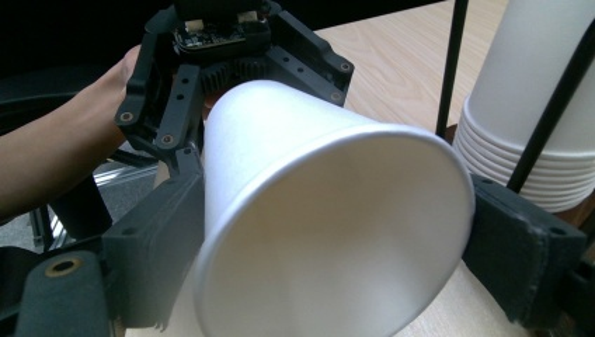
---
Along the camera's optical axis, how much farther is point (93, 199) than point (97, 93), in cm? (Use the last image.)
Around 18.8 centimetres, I think.

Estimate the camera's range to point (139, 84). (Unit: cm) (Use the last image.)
It's roughly 13.1 centimetres from the lens.

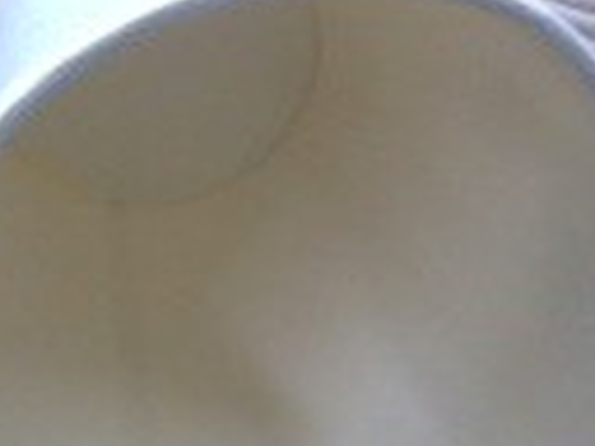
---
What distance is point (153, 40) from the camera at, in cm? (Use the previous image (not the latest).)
It's about 14.7 centimetres away.

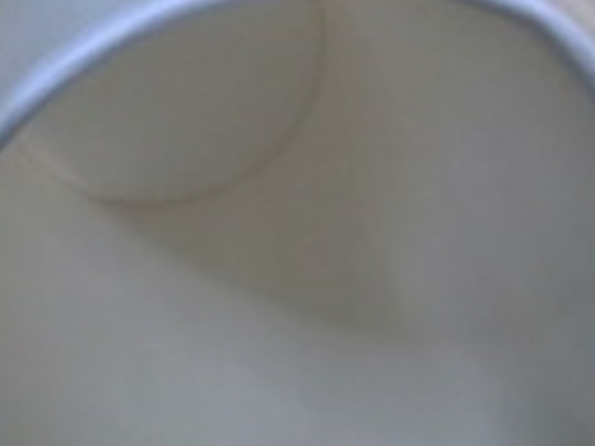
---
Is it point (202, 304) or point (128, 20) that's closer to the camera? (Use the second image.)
It's point (128, 20).

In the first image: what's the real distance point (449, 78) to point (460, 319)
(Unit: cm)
Around 13.2 centimetres.

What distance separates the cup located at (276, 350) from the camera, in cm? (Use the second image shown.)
About 12.7 centimetres.

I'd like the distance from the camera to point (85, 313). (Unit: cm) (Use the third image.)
Somewhere near 12.4 centimetres.

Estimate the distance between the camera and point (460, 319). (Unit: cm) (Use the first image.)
14.8 centimetres, roughly.

